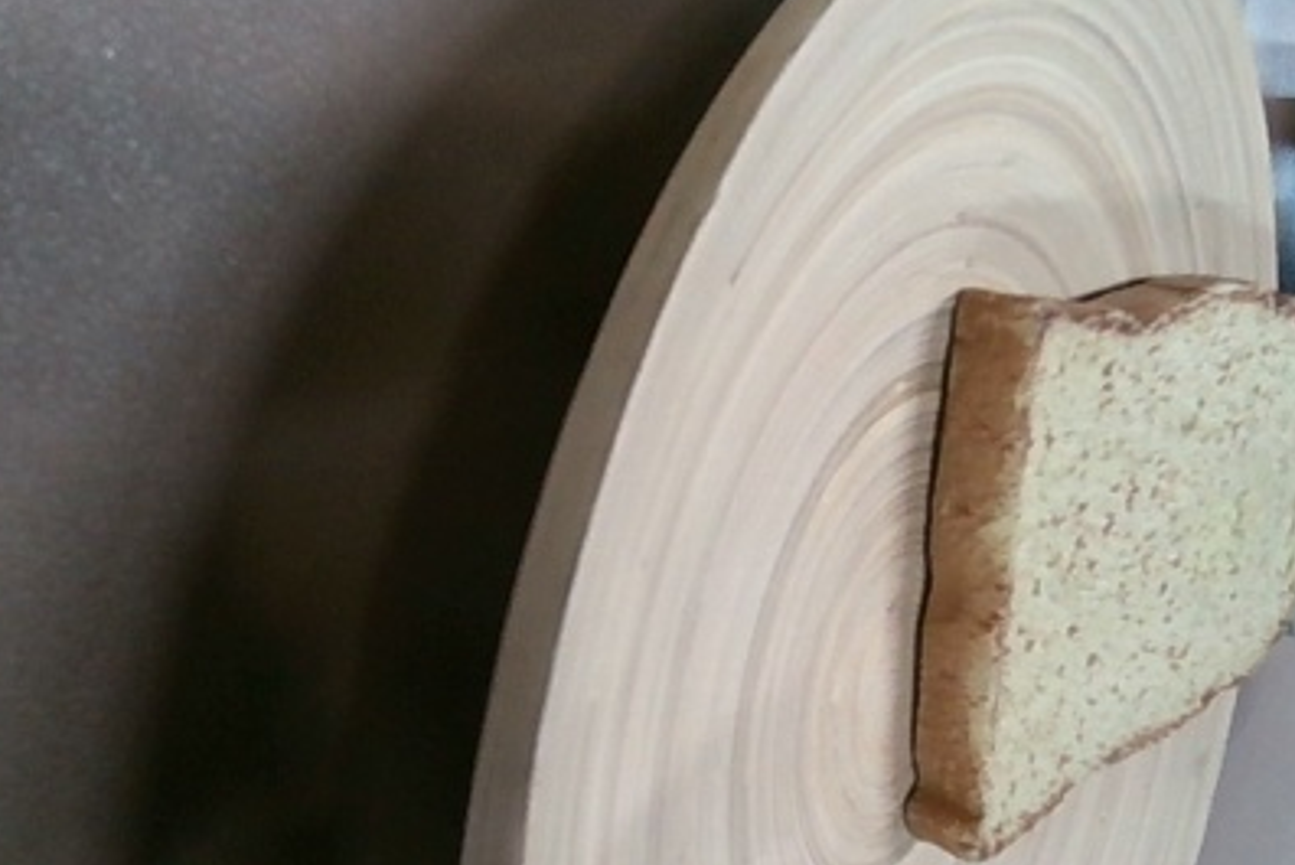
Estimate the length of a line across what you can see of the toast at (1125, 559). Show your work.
Actual size ≈ 10.6 cm
Edges: (1108, 760), (1149, 279)
Size in pixels = √((1149 - 1108)² + (760 - 279)²) = 483 px
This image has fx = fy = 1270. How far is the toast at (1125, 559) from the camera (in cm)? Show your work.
Distance = focal length · actual size / size in pixels = 1270 · 10.6 / 483 = 27.9 cm
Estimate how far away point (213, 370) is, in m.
0.136
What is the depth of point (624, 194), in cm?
18.3
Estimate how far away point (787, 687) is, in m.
0.216
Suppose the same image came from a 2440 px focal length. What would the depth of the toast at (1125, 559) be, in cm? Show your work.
Distance = focal length · actual size / size in pixels = 2440 · 10.6 / 483 = 53.5 cm
